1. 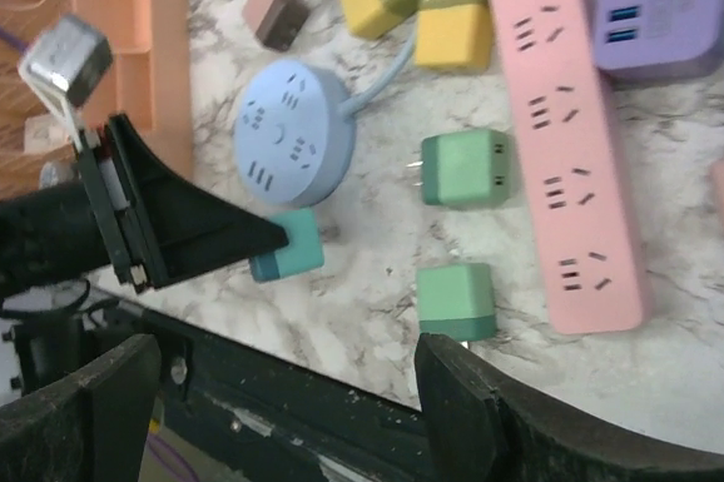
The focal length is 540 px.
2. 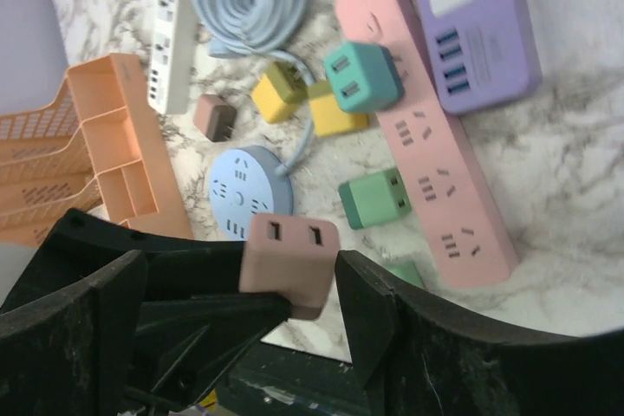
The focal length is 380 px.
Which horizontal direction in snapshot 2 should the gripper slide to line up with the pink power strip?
right
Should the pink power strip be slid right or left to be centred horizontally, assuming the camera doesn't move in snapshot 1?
left
